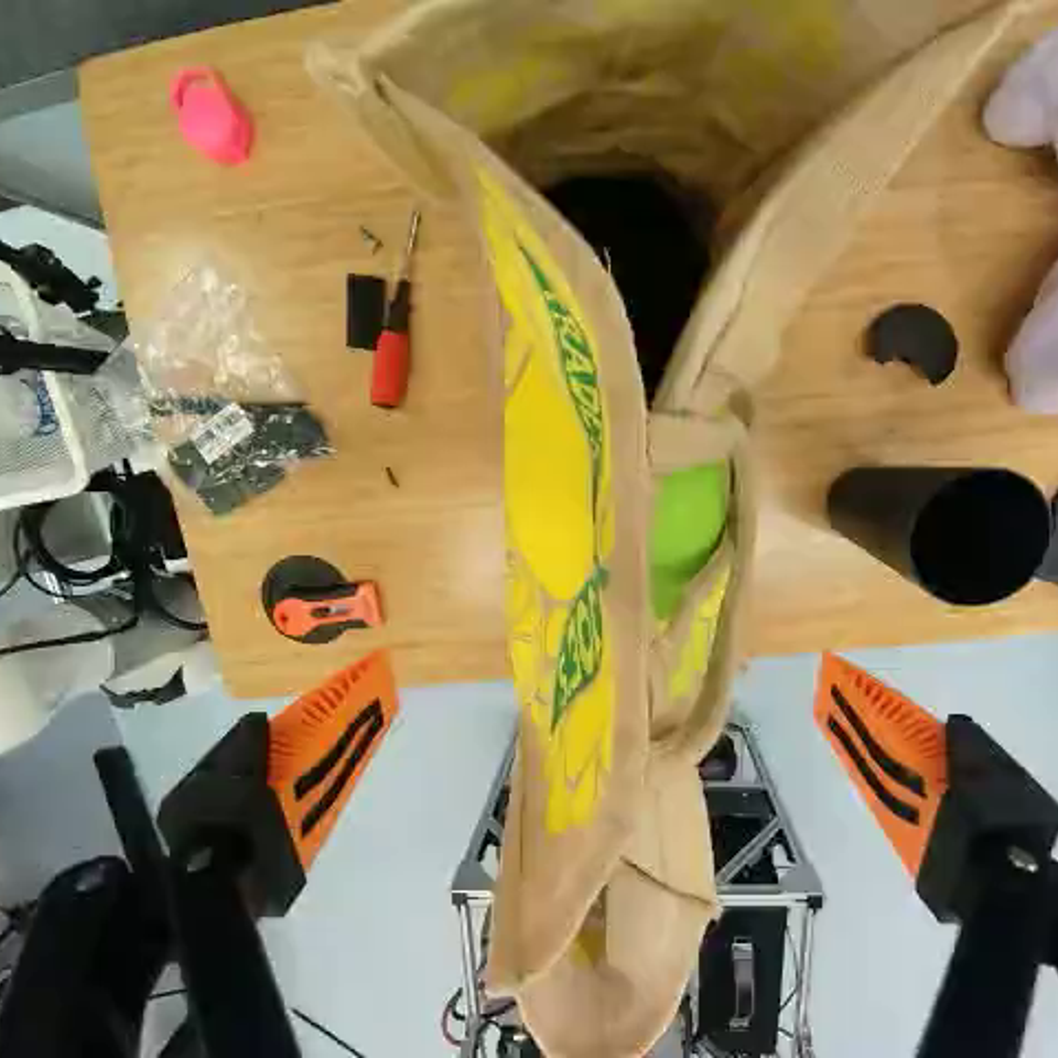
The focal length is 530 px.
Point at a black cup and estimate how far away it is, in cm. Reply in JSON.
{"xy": [964, 530], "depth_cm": 37.5}
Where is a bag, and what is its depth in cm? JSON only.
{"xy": [492, 100], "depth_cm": 20.7}
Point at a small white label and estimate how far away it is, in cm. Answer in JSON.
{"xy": [228, 428], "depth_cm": 46.6}
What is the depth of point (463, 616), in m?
0.514
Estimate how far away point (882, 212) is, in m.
0.425
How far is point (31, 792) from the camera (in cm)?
142.0
